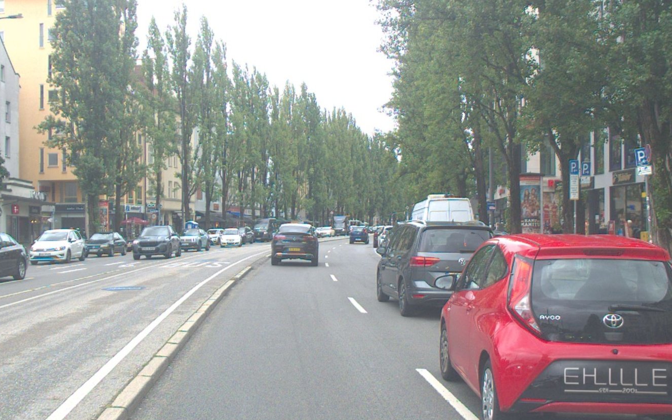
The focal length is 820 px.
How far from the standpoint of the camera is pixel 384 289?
16.7 m

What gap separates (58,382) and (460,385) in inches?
149

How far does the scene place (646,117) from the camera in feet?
73.2

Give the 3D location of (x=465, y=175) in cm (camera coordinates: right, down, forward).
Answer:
(846, -214, 5405)

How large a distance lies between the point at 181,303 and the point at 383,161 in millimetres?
64927

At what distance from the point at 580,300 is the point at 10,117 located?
78754 mm

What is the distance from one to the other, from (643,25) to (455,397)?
15.9 meters

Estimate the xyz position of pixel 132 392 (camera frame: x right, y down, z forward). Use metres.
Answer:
(-1.70, 1.45, 6.72)

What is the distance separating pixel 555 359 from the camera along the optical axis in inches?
216

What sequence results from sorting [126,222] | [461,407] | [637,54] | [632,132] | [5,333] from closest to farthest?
1. [461,407]
2. [5,333]
3. [637,54]
4. [632,132]
5. [126,222]

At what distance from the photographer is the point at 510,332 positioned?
18.7ft

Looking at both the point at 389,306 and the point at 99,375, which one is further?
the point at 389,306

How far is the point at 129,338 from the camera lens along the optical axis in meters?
9.93

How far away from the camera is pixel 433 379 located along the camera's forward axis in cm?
821

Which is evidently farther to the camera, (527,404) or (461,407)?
(461,407)

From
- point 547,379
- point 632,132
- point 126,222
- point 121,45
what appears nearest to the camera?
point 547,379

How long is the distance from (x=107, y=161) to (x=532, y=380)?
6430 centimetres

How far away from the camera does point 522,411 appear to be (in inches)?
216

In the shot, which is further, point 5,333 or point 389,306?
point 389,306

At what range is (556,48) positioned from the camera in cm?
2257

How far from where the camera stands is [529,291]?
5.68m

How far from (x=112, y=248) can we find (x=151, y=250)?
25.9 feet

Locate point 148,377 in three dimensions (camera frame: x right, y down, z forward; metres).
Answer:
(-1.74, 1.48, 7.46)
